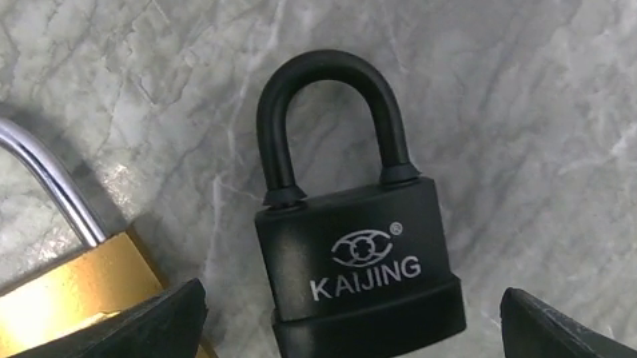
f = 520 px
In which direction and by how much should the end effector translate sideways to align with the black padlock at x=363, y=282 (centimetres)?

0.4 cm right

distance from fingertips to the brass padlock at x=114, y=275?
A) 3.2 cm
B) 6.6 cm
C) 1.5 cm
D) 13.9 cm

B

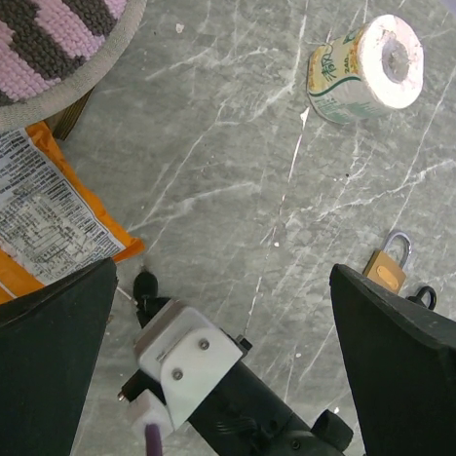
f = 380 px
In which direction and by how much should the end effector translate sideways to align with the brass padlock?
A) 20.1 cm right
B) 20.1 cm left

A

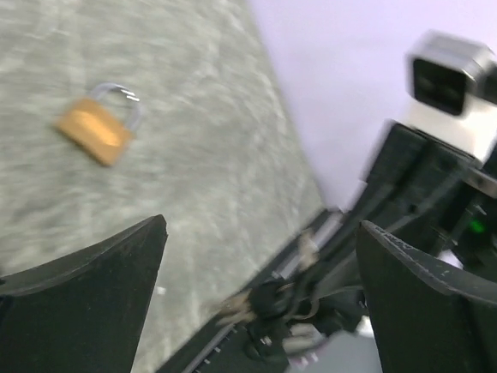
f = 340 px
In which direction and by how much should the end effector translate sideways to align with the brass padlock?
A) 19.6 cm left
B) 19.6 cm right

A

